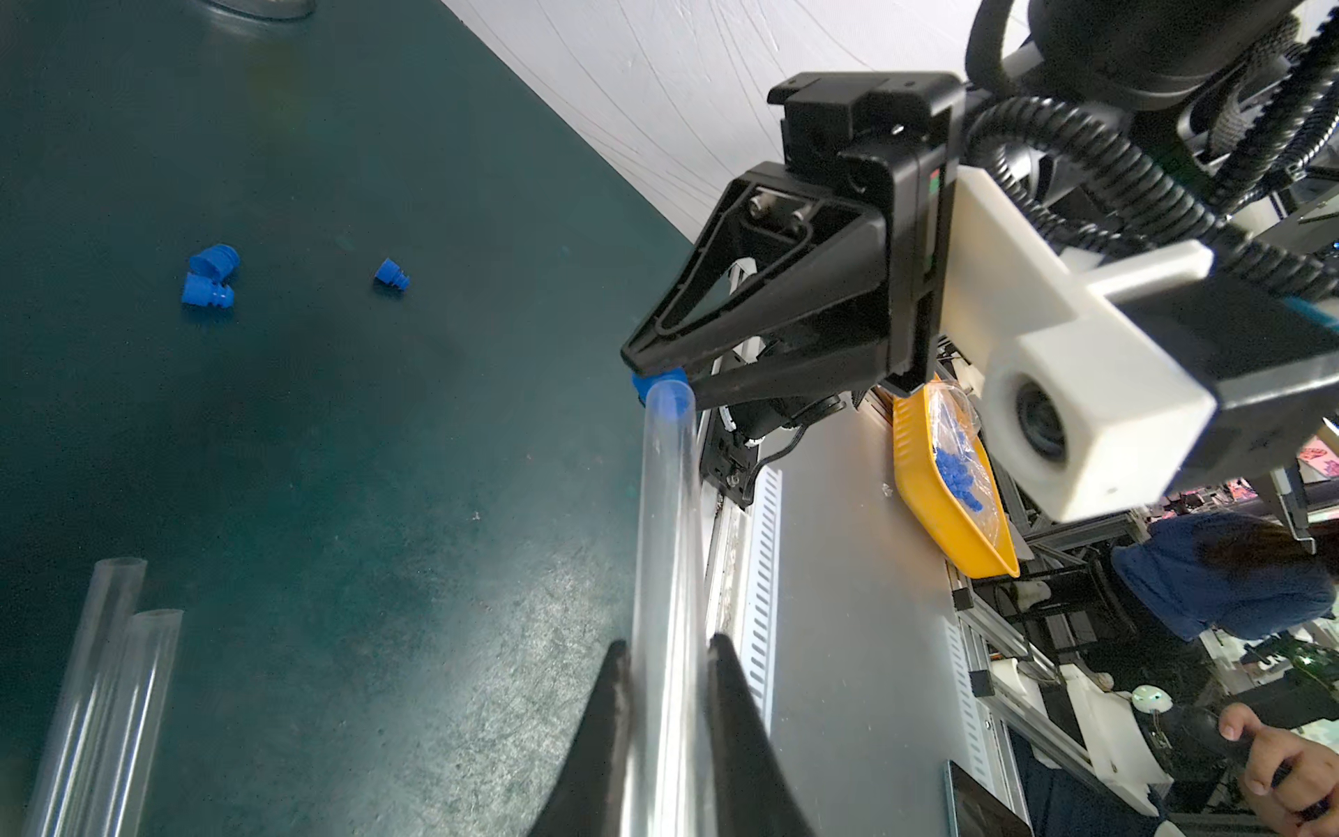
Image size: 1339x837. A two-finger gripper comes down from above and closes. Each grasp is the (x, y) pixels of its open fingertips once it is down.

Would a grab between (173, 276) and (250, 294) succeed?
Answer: Yes

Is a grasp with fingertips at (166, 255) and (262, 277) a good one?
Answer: Yes

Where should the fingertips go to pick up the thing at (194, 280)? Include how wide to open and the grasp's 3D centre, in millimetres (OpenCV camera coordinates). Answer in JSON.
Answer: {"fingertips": [[167, 266], [260, 293]], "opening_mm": 42, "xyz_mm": [-266, -68, 280]}

